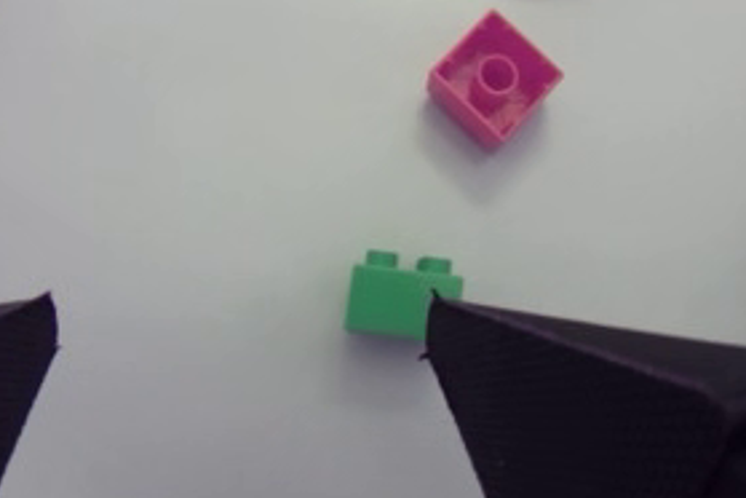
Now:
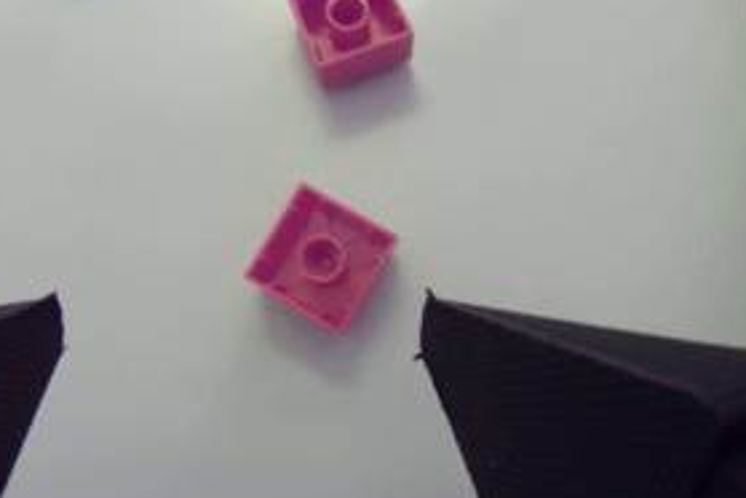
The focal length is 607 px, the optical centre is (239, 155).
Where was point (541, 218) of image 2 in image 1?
[664, 115]
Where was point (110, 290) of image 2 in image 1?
[279, 78]
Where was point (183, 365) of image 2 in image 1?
[336, 159]
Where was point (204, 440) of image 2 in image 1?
[339, 235]
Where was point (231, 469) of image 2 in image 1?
[358, 269]
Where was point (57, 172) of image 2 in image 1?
out of view
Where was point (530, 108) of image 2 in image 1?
[669, 25]
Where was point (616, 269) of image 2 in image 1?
[714, 179]
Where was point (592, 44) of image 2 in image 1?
out of view
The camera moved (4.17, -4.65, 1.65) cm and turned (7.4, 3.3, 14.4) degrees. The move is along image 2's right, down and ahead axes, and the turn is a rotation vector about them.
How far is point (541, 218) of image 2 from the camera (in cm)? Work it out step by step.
In image 1: (664, 115)
Lens distortion: too large to triangulate
Estimated depth ≈ 17.3 cm
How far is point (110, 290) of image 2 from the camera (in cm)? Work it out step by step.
In image 1: (279, 78)
Lens distortion: small
With the camera's turn undone = (279, 78) rotated by (-7.4, -3.3, -14.4) degrees = (234, 153)
Shift in y = 153 − 290 = -137 px
Pixels from centre = 153 − 155 = -2 px
Depth = (focal length × move down − pixels from centre × move ahead) ÷ shift = (607 × (-4.65) − (-2) × 1.65) ÷ (-137) = (-2822.55 − (-3.3)) ÷ (-137) = -2819.25 ÷ (-137) = 20.6 cm
